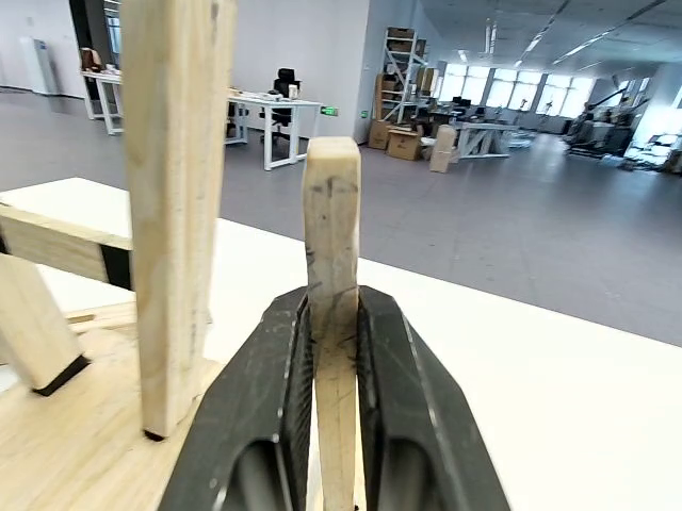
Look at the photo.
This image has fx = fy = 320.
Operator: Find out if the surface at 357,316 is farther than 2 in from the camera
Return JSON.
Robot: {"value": true}
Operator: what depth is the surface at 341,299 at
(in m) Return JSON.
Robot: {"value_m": 0.081}
